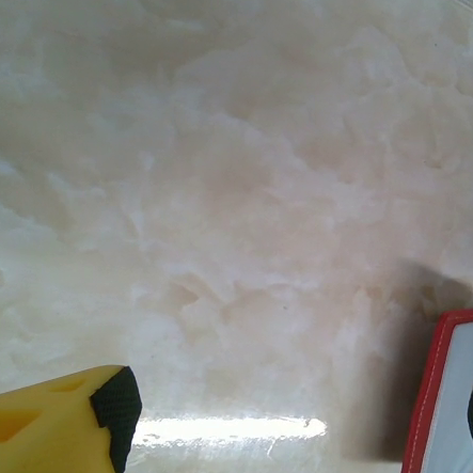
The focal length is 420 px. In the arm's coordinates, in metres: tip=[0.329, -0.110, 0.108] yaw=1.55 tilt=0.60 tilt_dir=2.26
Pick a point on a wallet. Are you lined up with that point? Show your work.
Wallet: at (458, 392)
Spot straight below the gripper: (199, 301)
Error right in the picture ≈ 0.131 m
Error up in the picture ≈ -0.057 m
Picture right, in the arm's axes = (cos(yaw), sin(yaw)) = (cos(1.55), sin(1.55)) = (0.021, 1.000)
Picture up, in the arm's axes = (-sin(yaw), cos(yaw)) = (-1.000, 0.021)
Move = error right × picture right + error up × picture up = 0.131 × (0.021, 1.000) + (-0.057) × (-1.000, 0.021) = (0.060, 0.130) m
Target = tip + move = (0.329, -0.110) + (0.060, 0.130) = (0.389, 0.020) m
Length of the move = √(0.060² + 0.130²) = 0.143 m
Lined up (within 0.02 m)? 0.143 ≥ 0.02, so no
